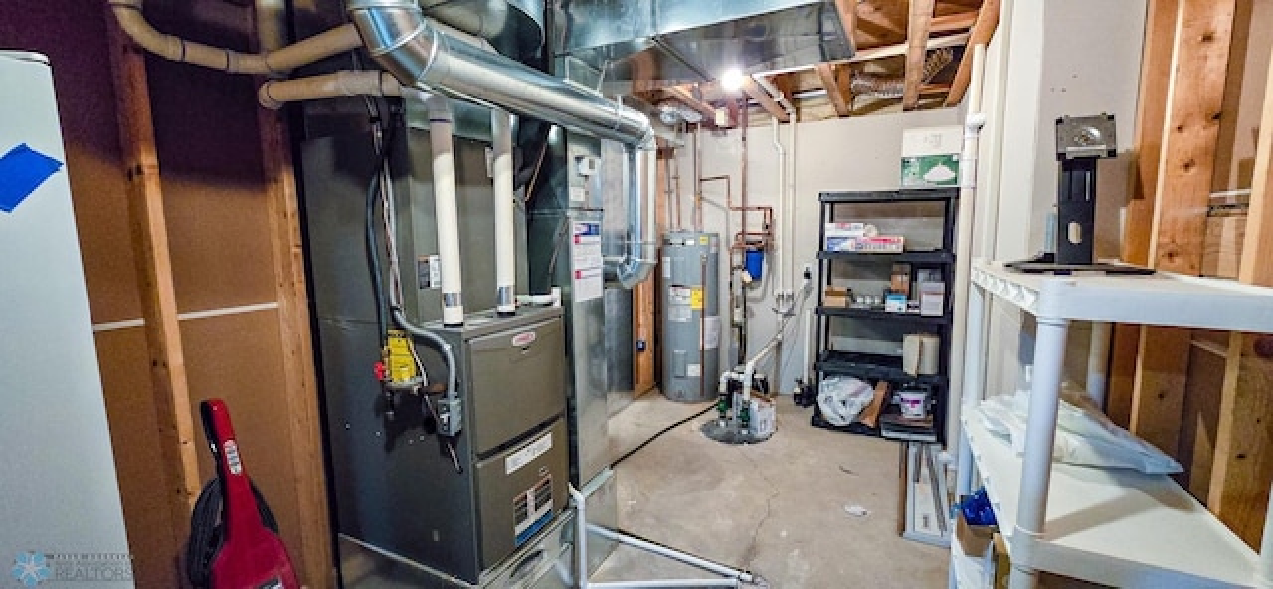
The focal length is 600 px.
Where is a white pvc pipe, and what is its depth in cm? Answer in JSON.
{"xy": [963, 235], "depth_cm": 276.4}
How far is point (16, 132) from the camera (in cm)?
112.4
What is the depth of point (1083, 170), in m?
1.49
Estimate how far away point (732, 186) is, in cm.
453.8
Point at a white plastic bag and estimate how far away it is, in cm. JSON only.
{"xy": [1077, 432], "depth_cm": 146.8}
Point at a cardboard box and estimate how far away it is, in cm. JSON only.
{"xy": [868, 243], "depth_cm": 367.4}
